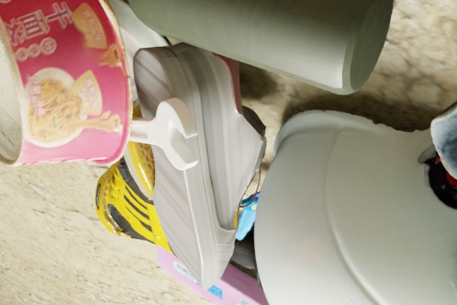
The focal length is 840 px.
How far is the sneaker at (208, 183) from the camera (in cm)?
65.5
